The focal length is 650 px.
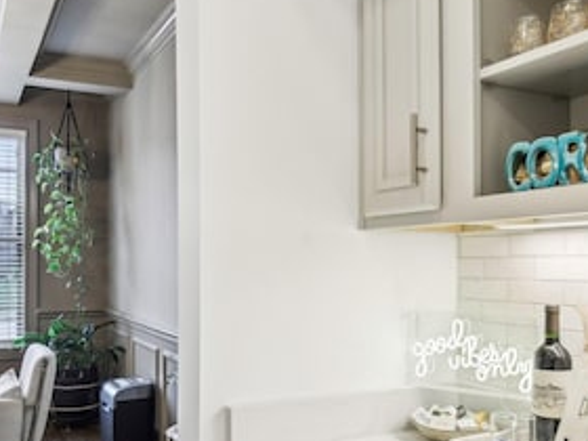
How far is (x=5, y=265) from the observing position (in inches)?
218

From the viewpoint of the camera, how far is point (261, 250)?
1580 mm

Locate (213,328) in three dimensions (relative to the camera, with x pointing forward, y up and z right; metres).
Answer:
(1.51, -0.26, -0.19)

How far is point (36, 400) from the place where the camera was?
10.1 ft

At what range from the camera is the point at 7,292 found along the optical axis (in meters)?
5.53

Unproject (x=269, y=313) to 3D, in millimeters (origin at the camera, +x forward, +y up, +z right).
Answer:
(1582, -231, -60)

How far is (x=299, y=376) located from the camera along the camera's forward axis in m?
1.61

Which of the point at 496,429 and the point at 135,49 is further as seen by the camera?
the point at 135,49

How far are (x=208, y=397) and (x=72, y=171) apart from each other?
4.26m

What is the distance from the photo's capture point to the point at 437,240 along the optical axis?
1.85m

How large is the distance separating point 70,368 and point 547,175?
4.52 meters

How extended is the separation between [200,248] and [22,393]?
2.07m

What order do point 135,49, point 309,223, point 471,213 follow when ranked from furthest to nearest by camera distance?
point 135,49 > point 309,223 > point 471,213

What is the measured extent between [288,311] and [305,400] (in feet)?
0.72

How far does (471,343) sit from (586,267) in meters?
0.34

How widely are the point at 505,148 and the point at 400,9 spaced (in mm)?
433

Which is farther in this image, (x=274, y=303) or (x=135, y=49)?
(x=135, y=49)

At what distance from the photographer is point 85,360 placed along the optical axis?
502 centimetres

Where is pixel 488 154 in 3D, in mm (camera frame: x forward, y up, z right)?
(1396, 138, 410)

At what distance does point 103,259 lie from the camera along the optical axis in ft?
18.7

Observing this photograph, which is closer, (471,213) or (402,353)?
(471,213)

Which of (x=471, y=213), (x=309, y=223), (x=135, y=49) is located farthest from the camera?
(x=135, y=49)

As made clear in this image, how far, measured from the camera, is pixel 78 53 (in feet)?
15.9
